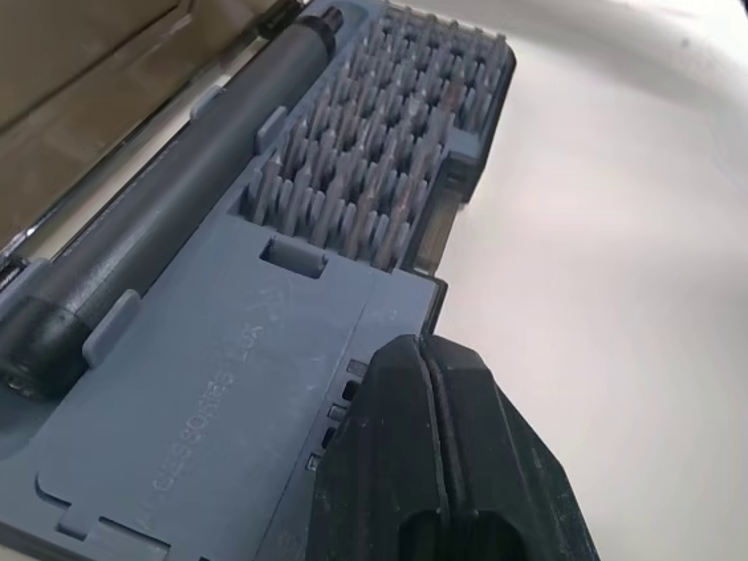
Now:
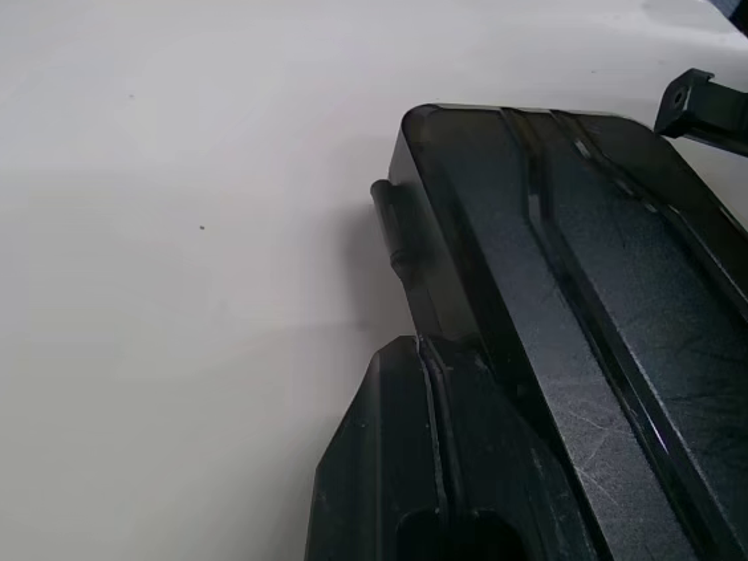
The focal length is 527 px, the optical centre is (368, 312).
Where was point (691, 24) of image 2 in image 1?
out of view
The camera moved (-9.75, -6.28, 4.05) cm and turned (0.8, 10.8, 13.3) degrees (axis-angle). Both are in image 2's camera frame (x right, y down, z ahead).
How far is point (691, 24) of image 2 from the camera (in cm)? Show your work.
Same point in image 1: out of view, so can't triangulate
Depth ≈ 30.5 cm
